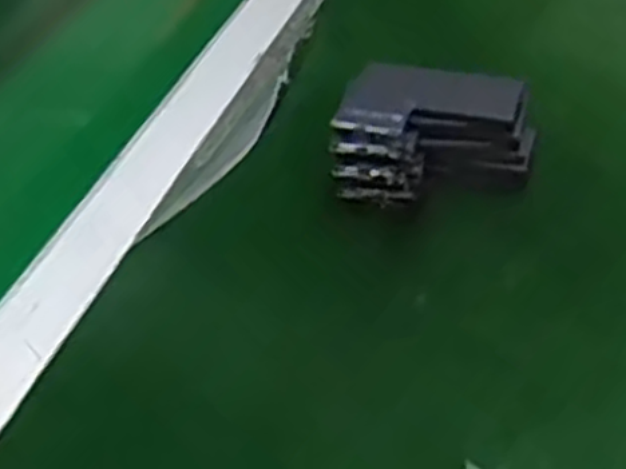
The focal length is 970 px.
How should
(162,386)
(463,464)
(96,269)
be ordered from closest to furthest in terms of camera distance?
1. (463,464)
2. (162,386)
3. (96,269)

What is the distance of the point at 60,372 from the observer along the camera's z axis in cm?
42.2

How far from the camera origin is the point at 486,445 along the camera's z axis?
0.37 metres

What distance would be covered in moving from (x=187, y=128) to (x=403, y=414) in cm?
25.7

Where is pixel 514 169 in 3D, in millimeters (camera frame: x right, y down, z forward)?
(101, -33, 488)

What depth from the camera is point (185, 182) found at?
0.53 meters

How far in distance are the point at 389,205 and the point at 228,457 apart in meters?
0.17

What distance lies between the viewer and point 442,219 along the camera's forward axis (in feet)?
1.55

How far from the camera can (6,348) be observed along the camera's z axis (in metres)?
0.43

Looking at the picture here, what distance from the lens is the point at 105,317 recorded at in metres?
0.45

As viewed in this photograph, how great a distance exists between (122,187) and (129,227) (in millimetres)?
33

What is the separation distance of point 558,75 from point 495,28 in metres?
0.05

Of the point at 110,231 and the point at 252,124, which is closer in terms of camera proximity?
the point at 110,231

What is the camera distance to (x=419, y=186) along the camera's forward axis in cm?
48.0

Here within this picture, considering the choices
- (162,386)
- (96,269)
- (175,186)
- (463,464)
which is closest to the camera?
(463,464)

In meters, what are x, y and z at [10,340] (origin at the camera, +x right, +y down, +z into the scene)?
(-0.135, 0.047, 0.438)

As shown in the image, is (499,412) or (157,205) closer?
(499,412)

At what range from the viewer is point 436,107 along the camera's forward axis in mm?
490

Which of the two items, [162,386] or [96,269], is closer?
[162,386]

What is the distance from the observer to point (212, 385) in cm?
40.5

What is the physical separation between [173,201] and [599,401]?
0.25 metres

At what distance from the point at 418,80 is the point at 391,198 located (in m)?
0.06

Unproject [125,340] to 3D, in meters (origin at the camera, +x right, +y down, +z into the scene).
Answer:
(-0.083, 0.047, 0.435)
